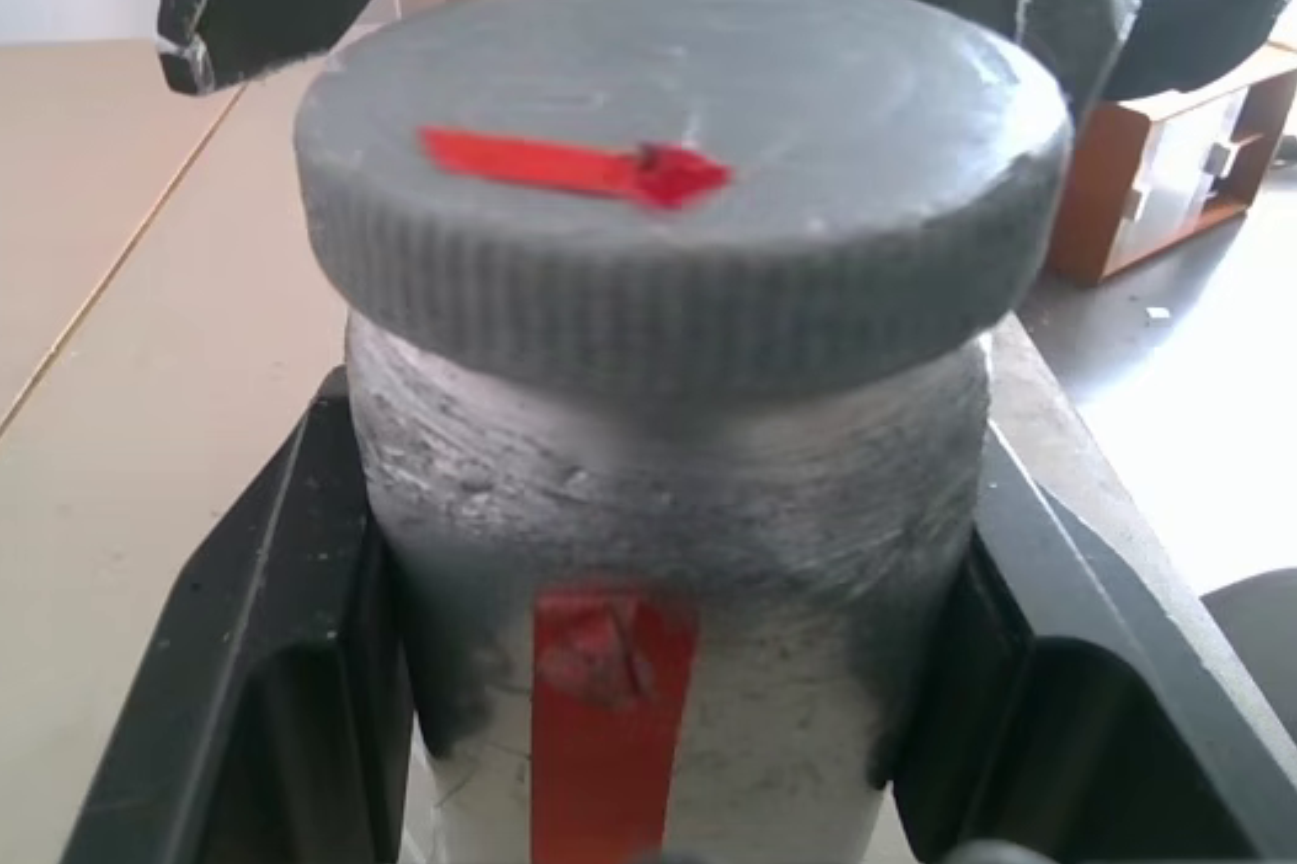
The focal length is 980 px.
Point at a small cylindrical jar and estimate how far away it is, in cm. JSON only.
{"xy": [675, 441], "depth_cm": 5.4}
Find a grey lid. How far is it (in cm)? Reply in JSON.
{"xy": [697, 306], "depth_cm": 5.1}
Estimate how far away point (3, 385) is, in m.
0.379
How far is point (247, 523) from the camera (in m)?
0.068
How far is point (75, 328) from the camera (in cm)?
41.0
